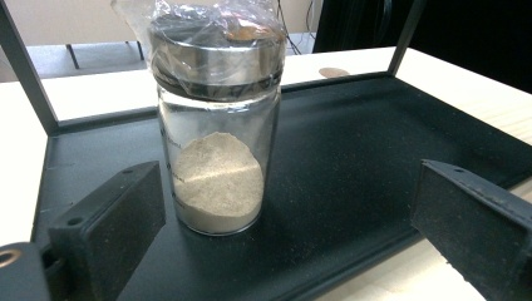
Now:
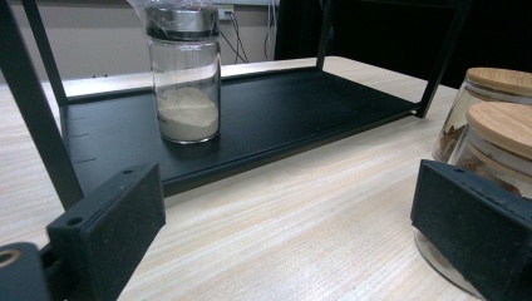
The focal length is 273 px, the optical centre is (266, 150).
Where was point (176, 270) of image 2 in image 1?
out of view
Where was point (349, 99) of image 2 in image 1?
[443, 138]
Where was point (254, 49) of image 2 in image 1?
[294, 19]
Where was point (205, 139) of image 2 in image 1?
[242, 229]
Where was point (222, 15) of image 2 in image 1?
out of view
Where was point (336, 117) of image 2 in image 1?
hidden
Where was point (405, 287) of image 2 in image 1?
out of view
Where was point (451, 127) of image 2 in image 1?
out of view
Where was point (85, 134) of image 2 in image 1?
[69, 204]
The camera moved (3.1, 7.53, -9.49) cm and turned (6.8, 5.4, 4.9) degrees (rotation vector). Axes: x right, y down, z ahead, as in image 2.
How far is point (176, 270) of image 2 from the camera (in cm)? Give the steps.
In image 1: out of view, so can't triangulate
Estimated depth ≈ 14.6 cm
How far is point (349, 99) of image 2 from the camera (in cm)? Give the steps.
In image 1: (443, 138)
Lens distortion: small
Without the rotation = (443, 138) rotated by (-6.8, -5.4, -4.9) degrees = (408, 157)
Disparity in x = 408 - 349 = 59 px
Pixels from centre = 408 - 266 = 142 px
Depth = (focal length · move right - pixels from centre · move ahead) / disparity = (273 · 3.1 - 142 · (-9.49)) / 59 = (846.3 - (-1347.58)) / 59 = 2193.88 / 59 = 37.2 cm
